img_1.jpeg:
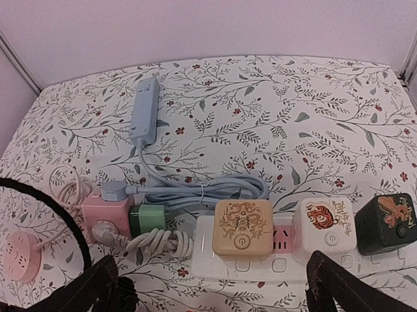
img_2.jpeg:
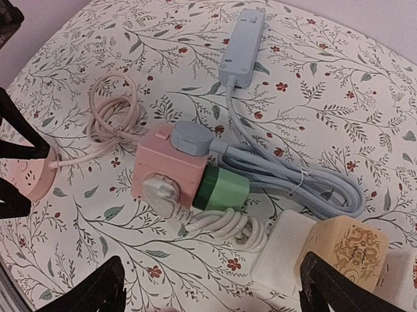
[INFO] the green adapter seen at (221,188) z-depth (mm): 195
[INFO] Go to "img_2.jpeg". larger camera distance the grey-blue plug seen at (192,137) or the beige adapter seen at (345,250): grey-blue plug
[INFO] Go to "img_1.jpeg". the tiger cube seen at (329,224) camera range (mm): 180
